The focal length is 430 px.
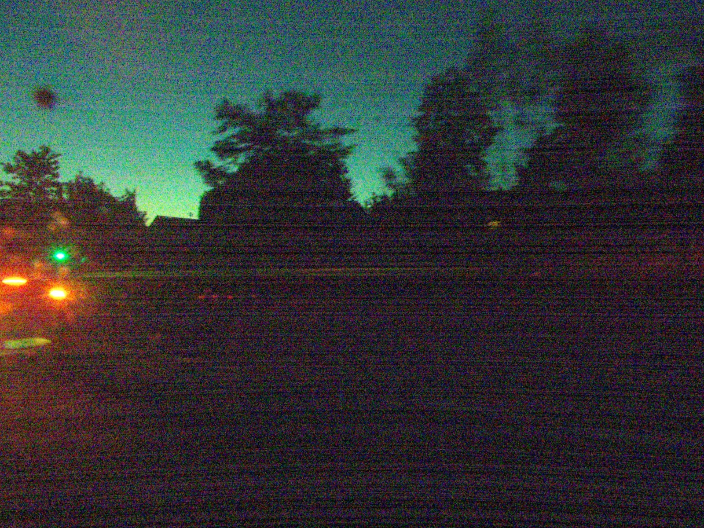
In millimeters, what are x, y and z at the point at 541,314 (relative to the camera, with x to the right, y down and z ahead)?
(5475, 1400, 12210)

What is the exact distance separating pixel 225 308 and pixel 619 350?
14948mm

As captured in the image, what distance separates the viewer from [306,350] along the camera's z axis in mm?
8805

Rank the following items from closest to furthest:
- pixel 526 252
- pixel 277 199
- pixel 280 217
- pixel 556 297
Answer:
pixel 556 297 < pixel 526 252 < pixel 277 199 < pixel 280 217

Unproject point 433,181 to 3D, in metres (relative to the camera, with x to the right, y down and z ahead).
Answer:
(3.56, -3.46, 18.74)

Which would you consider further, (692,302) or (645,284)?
(645,284)

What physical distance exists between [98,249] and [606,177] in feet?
118

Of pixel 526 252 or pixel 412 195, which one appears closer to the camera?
pixel 526 252

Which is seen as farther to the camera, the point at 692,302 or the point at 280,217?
the point at 280,217

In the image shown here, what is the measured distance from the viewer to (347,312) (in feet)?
50.7

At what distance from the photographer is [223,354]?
8.26 m

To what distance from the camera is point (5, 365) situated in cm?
731

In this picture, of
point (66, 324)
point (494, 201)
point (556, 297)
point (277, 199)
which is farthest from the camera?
point (277, 199)

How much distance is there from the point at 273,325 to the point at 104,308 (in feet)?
33.6

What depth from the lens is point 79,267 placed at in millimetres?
37458

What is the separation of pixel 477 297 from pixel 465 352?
5.79 m

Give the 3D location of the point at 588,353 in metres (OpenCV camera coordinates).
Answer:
(4.77, 1.74, 8.45)

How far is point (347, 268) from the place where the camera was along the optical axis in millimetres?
17344

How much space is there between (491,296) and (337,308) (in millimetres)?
5548

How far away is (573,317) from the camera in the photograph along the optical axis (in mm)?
11598

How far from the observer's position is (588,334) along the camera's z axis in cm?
1077

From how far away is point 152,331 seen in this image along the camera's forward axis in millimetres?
11608

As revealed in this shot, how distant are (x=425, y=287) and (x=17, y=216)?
5361cm
